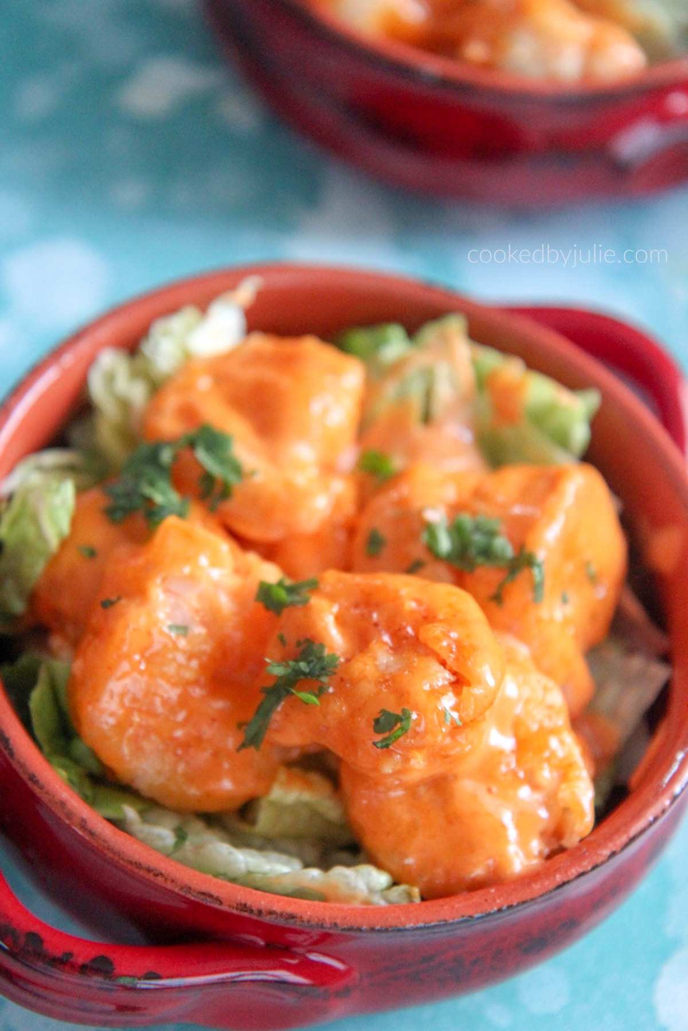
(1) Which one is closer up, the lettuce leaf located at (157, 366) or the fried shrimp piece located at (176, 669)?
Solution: The fried shrimp piece sits closer.
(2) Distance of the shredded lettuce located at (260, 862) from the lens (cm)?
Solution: It's roughly 26.8 centimeters from the lens.
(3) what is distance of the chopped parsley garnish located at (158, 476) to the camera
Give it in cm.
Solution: About 29.8 centimeters.
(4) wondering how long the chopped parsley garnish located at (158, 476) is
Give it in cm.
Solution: I'd put the chopped parsley garnish located at (158, 476) at 2.6 centimeters.
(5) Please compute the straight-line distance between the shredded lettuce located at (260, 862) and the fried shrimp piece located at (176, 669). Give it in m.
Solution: It comes to 0.035 meters.
